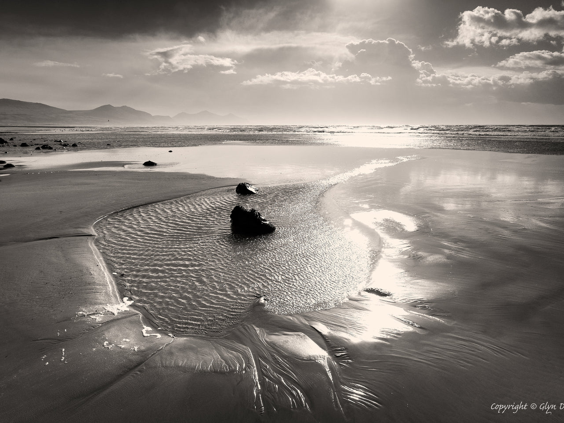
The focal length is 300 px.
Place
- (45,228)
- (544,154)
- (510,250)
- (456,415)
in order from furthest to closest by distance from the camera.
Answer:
(544,154) → (45,228) → (510,250) → (456,415)

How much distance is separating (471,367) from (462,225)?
464 centimetres

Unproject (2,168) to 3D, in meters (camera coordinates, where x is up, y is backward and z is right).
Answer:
(2.05, -14.55, -13.43)

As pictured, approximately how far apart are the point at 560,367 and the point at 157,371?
13.2 feet

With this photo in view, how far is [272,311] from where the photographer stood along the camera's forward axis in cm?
395

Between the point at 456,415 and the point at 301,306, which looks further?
the point at 301,306

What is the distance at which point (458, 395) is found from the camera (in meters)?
2.76

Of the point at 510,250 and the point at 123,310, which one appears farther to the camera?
the point at 510,250

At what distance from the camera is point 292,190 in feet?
34.2

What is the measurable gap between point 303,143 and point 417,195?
2152 centimetres

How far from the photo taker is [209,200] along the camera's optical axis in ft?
30.4

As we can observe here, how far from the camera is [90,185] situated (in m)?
11.1

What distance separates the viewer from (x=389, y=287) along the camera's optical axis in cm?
458

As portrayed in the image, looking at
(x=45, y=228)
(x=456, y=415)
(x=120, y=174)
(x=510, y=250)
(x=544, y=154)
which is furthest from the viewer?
(x=544, y=154)

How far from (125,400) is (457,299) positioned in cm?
414

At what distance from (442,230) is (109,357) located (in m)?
6.48

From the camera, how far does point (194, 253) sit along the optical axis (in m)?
5.69

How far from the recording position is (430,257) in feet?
17.9

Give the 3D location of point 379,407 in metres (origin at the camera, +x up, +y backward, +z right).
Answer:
(-1.72, -2.65, 0.86)

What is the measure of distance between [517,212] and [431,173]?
598 cm

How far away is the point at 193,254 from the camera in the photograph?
563 centimetres

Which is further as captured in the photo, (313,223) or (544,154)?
(544,154)

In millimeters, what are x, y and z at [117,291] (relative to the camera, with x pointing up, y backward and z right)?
(-1169, -4432, -2409)
